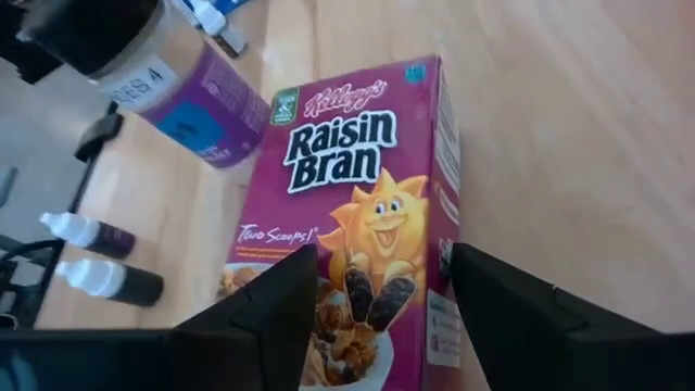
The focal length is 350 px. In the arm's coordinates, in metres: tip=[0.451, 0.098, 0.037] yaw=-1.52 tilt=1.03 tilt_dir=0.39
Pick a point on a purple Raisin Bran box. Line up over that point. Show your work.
Purple Raisin Bran box: at (364, 206)
Where the gripper would land: (382, 256)
Error right in the image ≈ 0.001 m
Error up in the image ≈ 0.011 m
Image right, in the arm's axes = (cos(yaw), sin(yaw)) = (cos(-1.52), sin(-1.52)) = (0.051, -0.999)
Image up, in the arm's axes = (-sin(yaw), cos(yaw)) = (0.999, 0.051)
Move = error right × image right + error up × image up = 0.001 × (0.051, -0.999) + 0.011 × (0.999, 0.051) = (0.011, 0.000) m
Goal = tip + move = (0.451, 0.098) + (0.011, 0.000) = (0.462, 0.098) m
Distance to move = √(0.011² + 0.000²) = 0.011 m
Lined up before the move (within 0.02 m)? 0.011 < 0.02, so yes
